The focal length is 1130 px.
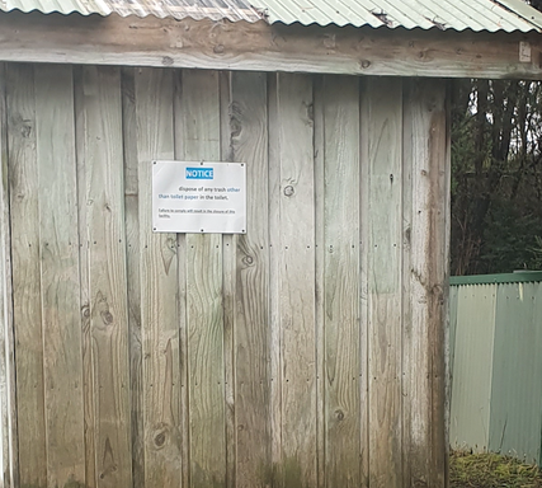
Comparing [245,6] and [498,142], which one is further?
[498,142]

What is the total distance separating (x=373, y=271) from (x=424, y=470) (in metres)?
1.01

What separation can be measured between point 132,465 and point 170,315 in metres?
0.69

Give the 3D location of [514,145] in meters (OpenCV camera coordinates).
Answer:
(2.79, -1.13, 12.92)

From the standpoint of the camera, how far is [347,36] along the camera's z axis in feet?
16.5

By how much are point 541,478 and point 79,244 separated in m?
4.25

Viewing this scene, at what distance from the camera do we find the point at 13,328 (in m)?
4.93

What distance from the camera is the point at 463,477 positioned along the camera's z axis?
8.01m

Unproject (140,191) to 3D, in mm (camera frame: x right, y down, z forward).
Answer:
(-593, -239, 5101)

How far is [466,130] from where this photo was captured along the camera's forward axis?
12768 mm

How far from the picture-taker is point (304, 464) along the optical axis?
5.35 meters

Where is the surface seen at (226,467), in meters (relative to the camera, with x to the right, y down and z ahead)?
(-0.21, 1.03, 5.26)

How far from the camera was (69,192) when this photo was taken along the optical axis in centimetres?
499

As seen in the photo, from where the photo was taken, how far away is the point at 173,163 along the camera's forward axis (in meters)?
5.12

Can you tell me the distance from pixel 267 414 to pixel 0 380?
4.04ft

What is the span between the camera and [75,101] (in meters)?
5.00

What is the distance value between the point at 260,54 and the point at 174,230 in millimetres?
892

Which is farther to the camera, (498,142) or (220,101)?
(498,142)

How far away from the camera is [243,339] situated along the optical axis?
5254mm

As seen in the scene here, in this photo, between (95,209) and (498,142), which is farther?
(498,142)

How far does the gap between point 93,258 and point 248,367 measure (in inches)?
34.9
